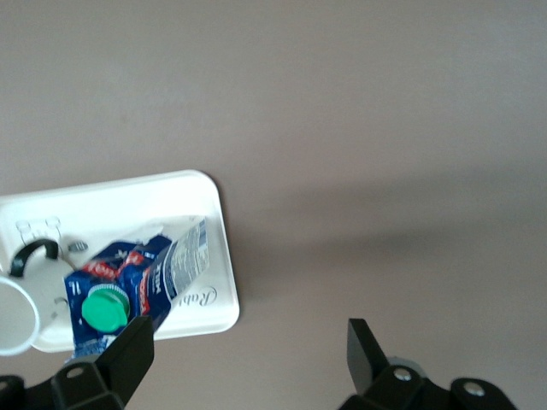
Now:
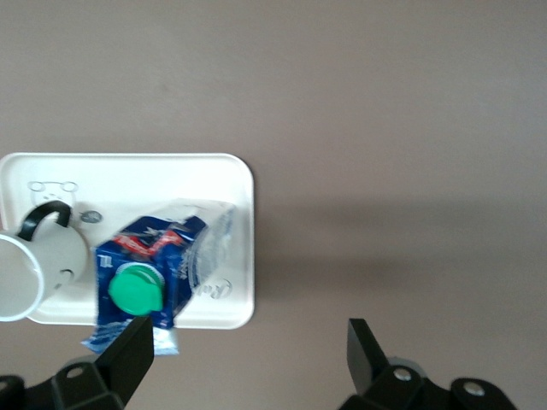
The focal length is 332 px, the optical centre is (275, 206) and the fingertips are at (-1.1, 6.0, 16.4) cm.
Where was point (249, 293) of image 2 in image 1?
[234, 296]
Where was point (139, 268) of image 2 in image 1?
[104, 290]
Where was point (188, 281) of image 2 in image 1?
[165, 294]
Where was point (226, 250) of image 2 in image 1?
[205, 259]
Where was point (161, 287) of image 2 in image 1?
[125, 304]
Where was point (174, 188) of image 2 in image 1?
[148, 209]
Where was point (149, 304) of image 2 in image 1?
[117, 320]
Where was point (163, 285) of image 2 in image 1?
[128, 302]
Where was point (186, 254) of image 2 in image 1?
[157, 270]
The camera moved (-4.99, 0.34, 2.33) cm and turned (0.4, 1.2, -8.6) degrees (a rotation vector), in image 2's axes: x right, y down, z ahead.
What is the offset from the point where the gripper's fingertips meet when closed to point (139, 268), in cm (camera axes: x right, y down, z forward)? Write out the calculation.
Match in image 1: (104, 290)
Lens distortion: small
With the camera's turn undone = (104, 290) rotated by (-0.4, -1.2, 8.6) degrees = (84, 266)
Shift in x = 84 − 139 = -55 px
Pixels from centre = 84 − 275 = -191 px
Depth = (focal length × move right − pixels from centre × move ahead) / shift = (332 × (-4.99) − (-191) × 2.33) / (-55) = (-1656.68 − (-445.03)) / (-55) = -1211.65 / (-55) = 22.0 cm
Right of the camera = (x − centre x) × depth / focal length = (139 − 275) × 22.0 / 332 = -9.0 cm
Down from the camera = (y − centre y) × depth / focal length = (268 − 206) × 22.0 / 332 = 4.1 cm
From the fingertips = (right, down, depth) − fingertips = (-9.0, 4.1, 22.0) − (-1.1, 6.0, 16.4) = (-7.9, -1.9, 5.6) cm
If I closed now, would that point be between the fingertips? no
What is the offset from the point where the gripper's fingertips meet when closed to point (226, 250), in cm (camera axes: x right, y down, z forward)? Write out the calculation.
Match in image 1: (205, 259)
Lens distortion: small
With the camera's turn undone = (205, 259) rotated by (-0.4, -1.2, 8.6) degrees = (190, 250)
Shift in x = 190 − 226 = -36 px
Pixels from centre = 190 − 275 = -85 px
Depth = (focal length × move right − pixels from centre × move ahead) / shift = (332 × (-4.99) − (-85) × 2.33) / (-36) = (-1656.68 − (-198.05)) / (-36) = -1458.63 / (-36) = 40.5 cm
Right of the camera = (x − centre x) × depth / focal length = (226 − 275) × 40.5 / 332 = -6.0 cm
Down from the camera = (y − centre y) × depth / focal length = (250 − 206) × 40.5 / 332 = 5.4 cm
From the fingertips = (right, down, depth) − fingertips = (-6.0, 5.4, 40.5) − (-1.1, 6.0, 16.4) = (-4.9, -0.6, 24.1) cm
If I closed now, would that point be between the fingertips? no
